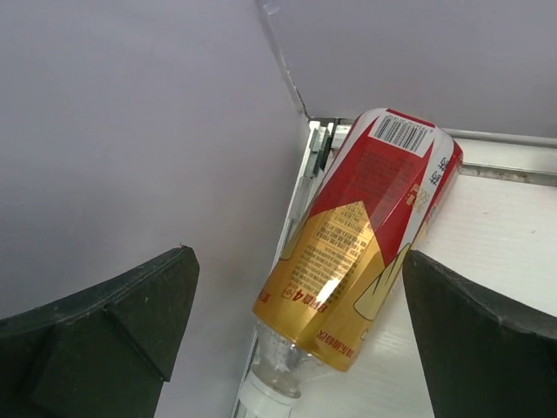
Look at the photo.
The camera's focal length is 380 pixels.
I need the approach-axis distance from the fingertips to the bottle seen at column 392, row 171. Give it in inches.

2.4

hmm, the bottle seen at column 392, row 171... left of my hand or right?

right

